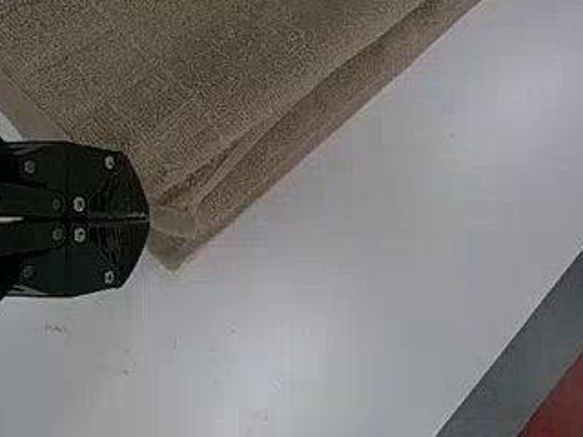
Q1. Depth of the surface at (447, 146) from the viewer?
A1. 0.303 meters, roughly.

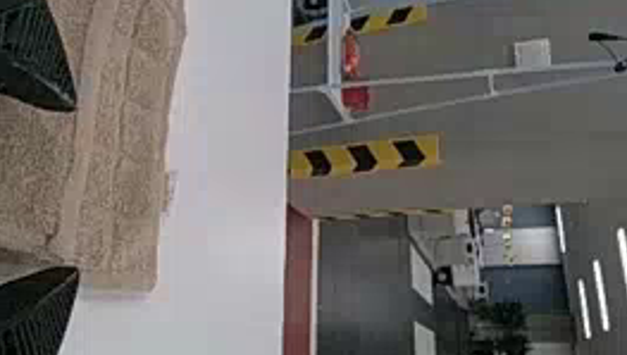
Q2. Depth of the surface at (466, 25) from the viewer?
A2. 2.237 meters, roughly.

